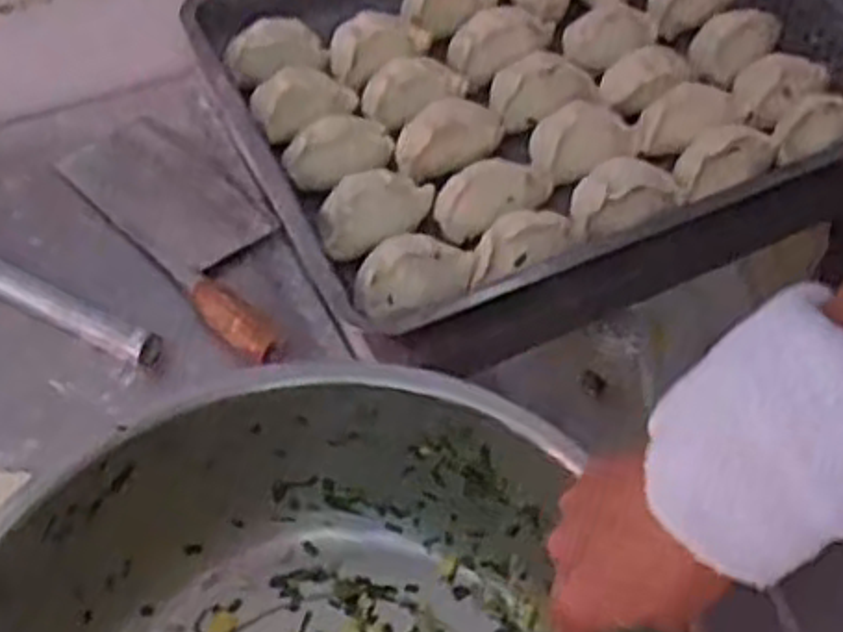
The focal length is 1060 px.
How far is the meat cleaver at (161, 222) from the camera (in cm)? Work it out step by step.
Edge pixels: (80, 147), (277, 352)
Physical size ≈ 22.3 cm
Apparent size = √((277 − 80)² + (352 − 147)²) = 284 px
Depth = focal length × physical size / apparent size = 1060 × 22.3 / 284 = 83.2 cm
